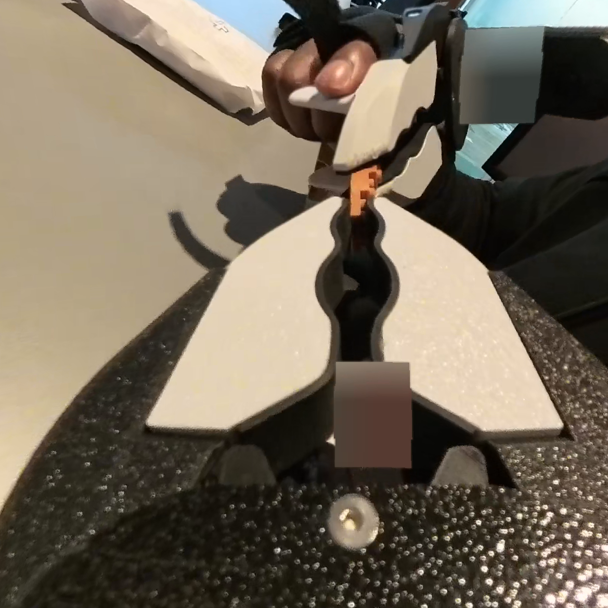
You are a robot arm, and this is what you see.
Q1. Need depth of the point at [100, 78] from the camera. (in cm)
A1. 31.6 cm from the camera.

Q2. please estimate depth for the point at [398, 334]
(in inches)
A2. Looks like 3.1 in.

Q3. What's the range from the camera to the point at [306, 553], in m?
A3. The camera is 0.052 m from the point at [306, 553].

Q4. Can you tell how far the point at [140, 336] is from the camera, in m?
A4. 0.084 m.

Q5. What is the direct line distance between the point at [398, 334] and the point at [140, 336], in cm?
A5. 4.8 cm or so.

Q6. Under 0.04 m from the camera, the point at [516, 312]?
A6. no

